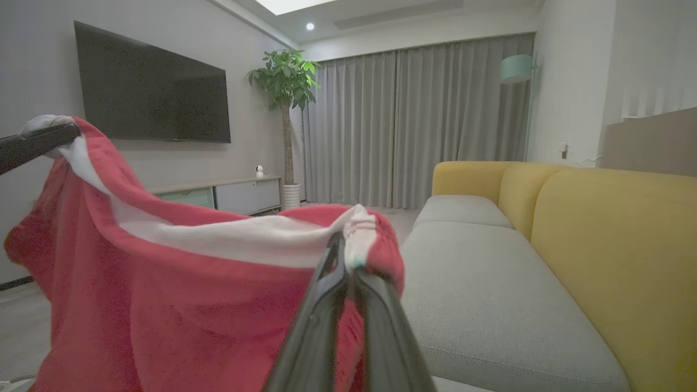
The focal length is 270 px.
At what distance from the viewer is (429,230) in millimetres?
1357

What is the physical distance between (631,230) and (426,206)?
1.60 meters

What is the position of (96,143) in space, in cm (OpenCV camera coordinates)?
(-18.0, -5.3, 18.5)

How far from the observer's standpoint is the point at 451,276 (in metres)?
0.81

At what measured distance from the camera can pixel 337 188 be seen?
415.8 centimetres

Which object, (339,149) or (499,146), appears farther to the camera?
(339,149)

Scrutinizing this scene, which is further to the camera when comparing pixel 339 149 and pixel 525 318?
pixel 339 149

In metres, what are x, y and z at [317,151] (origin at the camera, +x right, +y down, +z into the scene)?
(-0.485, -1.037, 4.165)

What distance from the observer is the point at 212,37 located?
2570mm

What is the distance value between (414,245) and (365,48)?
3.38 m

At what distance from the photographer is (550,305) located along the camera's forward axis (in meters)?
0.66

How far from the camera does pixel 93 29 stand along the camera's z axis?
1.63 meters

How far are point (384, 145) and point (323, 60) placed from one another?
1.49m

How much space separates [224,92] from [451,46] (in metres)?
2.70

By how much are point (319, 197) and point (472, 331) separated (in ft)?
12.39

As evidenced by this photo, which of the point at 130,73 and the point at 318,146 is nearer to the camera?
the point at 130,73

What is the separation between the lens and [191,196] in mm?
2140

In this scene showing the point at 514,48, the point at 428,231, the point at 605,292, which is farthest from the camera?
the point at 514,48

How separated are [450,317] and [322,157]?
3.78 meters

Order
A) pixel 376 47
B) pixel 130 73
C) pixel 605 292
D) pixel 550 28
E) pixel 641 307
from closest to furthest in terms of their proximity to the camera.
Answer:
1. pixel 641 307
2. pixel 605 292
3. pixel 130 73
4. pixel 550 28
5. pixel 376 47

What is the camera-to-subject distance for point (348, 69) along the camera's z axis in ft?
12.25

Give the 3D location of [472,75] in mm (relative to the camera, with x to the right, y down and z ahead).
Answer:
(1495, -1721, 3212)

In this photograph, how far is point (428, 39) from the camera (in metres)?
3.25
